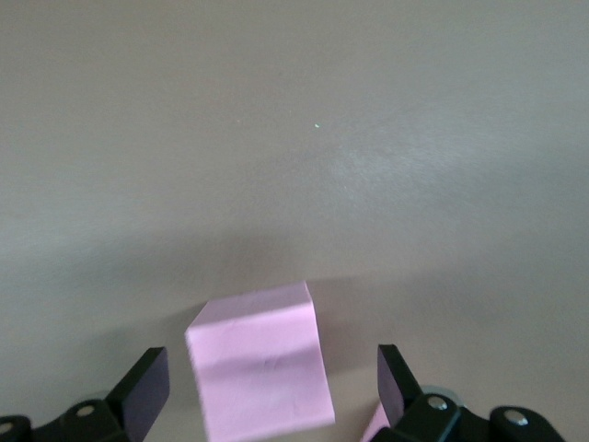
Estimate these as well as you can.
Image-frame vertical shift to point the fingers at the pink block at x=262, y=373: down
